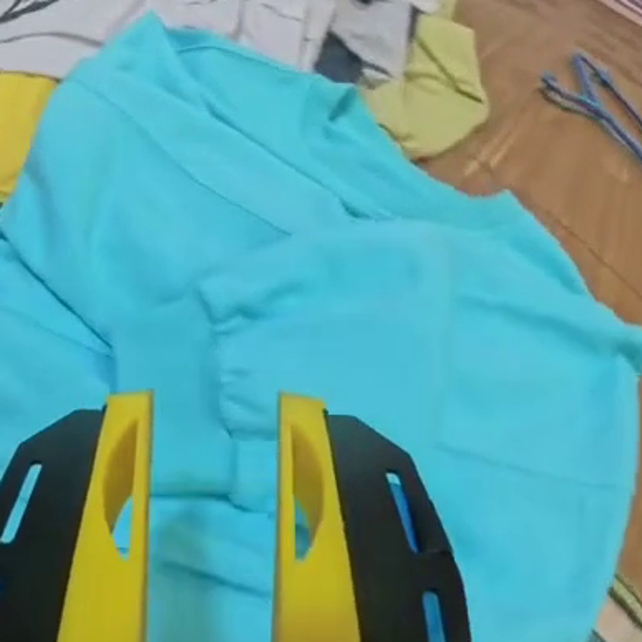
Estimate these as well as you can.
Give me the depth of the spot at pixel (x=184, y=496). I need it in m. Depth: 0.215 meters.
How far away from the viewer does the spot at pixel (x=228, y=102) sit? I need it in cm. Depth: 36.2 centimeters.
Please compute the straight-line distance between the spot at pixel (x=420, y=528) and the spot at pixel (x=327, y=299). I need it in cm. My estimate is 19.5 centimeters.
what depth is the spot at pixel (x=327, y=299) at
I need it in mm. Close to 271 millimeters.
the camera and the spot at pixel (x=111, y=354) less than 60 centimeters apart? yes
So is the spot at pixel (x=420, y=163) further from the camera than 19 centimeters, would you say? yes
